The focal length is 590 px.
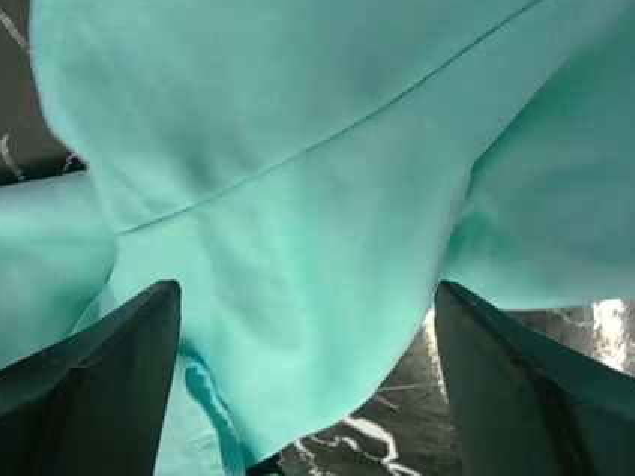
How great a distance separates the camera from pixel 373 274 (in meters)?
0.181

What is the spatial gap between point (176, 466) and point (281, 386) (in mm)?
91

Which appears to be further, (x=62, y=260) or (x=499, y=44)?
(x=62, y=260)

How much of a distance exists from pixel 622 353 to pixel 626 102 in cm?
9.1

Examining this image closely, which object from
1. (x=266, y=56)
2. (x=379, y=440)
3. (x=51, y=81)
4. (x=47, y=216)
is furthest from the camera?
(x=379, y=440)

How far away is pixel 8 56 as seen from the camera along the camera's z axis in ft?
0.620

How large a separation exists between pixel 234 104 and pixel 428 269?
7.3cm

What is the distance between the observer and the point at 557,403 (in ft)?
0.258

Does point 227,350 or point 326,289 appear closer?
point 326,289

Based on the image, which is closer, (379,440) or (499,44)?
(499,44)

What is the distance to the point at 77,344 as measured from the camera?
0.333ft

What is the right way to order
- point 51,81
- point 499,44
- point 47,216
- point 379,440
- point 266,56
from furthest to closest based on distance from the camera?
1. point 379,440
2. point 47,216
3. point 51,81
4. point 266,56
5. point 499,44

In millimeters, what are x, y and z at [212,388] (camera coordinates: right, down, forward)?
(-46, 65, 258)

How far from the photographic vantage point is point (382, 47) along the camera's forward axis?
14.6cm

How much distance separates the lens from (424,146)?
155mm

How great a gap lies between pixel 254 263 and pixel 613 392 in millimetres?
138

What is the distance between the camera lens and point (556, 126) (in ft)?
0.471

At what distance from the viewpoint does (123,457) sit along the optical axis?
10.7 cm

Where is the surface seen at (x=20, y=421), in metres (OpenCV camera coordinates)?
(-0.035, 0.022, 0.070)

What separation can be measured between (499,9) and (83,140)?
13.6 cm

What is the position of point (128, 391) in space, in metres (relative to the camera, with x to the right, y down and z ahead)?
(-0.035, 0.028, 0.108)

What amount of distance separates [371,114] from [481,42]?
3.5 cm

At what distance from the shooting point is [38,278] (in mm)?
262
